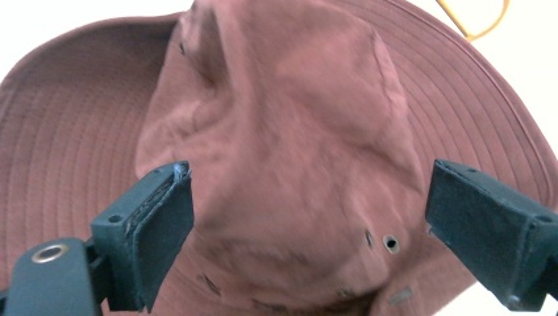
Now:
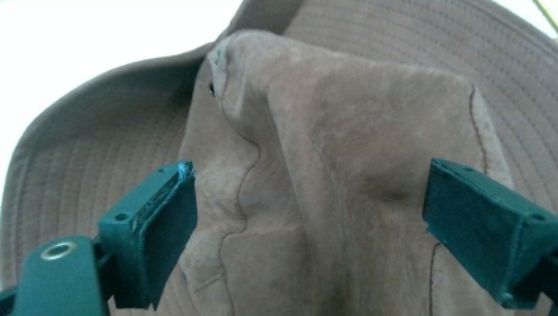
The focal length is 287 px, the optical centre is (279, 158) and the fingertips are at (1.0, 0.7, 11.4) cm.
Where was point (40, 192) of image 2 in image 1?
[19, 124]
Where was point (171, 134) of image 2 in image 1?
[145, 98]
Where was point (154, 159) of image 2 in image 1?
[128, 116]
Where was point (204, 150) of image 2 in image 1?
[172, 100]
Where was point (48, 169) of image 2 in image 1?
[29, 105]
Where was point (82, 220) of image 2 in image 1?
[54, 158]
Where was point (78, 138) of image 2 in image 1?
[61, 84]
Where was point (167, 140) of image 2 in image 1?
[141, 101]
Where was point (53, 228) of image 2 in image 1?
[26, 159]
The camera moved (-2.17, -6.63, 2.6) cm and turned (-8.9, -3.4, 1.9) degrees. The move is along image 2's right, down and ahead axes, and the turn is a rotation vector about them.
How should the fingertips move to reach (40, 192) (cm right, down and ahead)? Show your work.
Same point in image 1: (19, 124)
Lens distortion: small
Without the rotation = (19, 124) rotated by (8.9, 3.4, -1.9) degrees = (40, 89)
Parallax in y = 89 − 192 = -103 px
Pixels from centre = 89 − 158 = -69 px
Depth = (focal length × move down − pixels from centre × move ahead) ÷ parallax = (287 × (-6.63) − (-69) × 2.6) ÷ (-103) = (-1902.81 − (-179.4)) ÷ (-103) = -1723.41 ÷ (-103) = 16.7 cm
Right of the camera ≈ -14.1 cm
Down from the camera ≈ 2.0 cm
From the fingertips = (right, down, depth) − fingertips = (-14.1, 2.0, 16.7) − (1.0, 0.7, 11.4) = (-15.1, 1.3, 5.3) cm
Between the fingers? no
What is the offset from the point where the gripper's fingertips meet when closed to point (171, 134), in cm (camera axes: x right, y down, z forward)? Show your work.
Same point in image 1: (145, 98)
Lens distortion: small
Without the rotation = (145, 98) rotated by (8.9, 3.4, -1.9) degrees = (157, 56)
Parallax in y = 56 − 134 = -78 px
Pixels from centre = 56 − 158 = -102 px
Depth = (focal length × move down − pixels from centre × move ahead) ÷ parallax = (287 × (-6.63) − (-102) × 2.6) ÷ (-78) = (-1902.81 − (-265.2)) ÷ (-78) = -1637.61 ÷ (-78) = 21.0 cm
Right of the camera = (x − centre x) × depth ÷ focal length = (171 − 279) × 21.0 ÷ 287 = -7.9 cm
Down from the camera = (y − centre y) × depth ÷ focal length = (134 − 158) × 21.0 ÷ 287 = -1.8 cm
From the fingertips = (right, down, depth) − fingertips = (-7.9, -1.8, 21.0) − (1.0, 0.7, 11.4) = (-8.9, -2.5, 9.6) cm
Between the fingers? no
